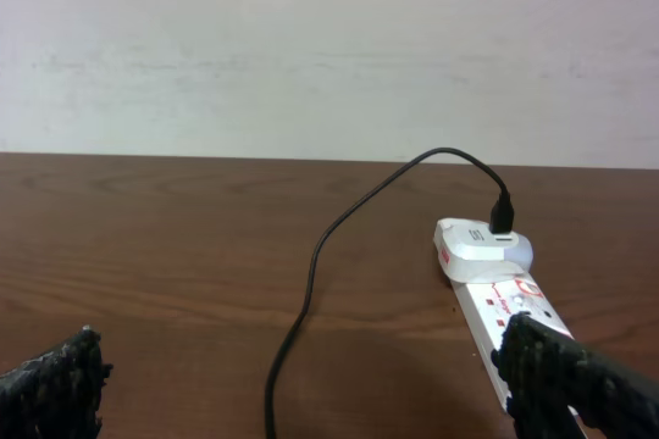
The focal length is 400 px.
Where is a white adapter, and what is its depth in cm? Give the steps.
Pixel: (485, 260)
Edge pixels: (465, 318), (538, 286)
Apparent span = √((538 - 465)² + (318 - 286)²) = 80 px
Real span ≈ 6.7 cm
Distance from the camera = focal length · real span / apparent span = 400 · 6.7 / 80 = 33.5 cm
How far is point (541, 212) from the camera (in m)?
0.46
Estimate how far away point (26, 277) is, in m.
0.38
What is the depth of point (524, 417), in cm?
8.5
